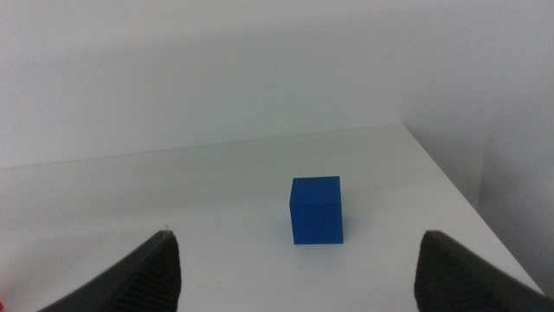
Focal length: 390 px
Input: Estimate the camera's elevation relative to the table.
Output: 25.4 cm
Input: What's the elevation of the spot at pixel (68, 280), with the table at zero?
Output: 0.0 cm
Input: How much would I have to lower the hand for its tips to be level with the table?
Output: 17.3 cm
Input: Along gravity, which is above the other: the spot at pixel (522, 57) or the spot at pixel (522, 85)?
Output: The spot at pixel (522, 57)
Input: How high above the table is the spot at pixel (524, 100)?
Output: 4.8 cm
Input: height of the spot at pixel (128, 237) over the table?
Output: 0.0 cm
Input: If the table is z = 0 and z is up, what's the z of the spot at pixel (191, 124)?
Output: 4.3 cm
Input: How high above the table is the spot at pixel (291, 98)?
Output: 6.6 cm
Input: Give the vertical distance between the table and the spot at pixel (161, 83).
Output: 11.4 cm
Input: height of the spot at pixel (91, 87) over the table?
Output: 12.0 cm
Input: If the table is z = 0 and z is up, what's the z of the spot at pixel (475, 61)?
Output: 9.0 cm
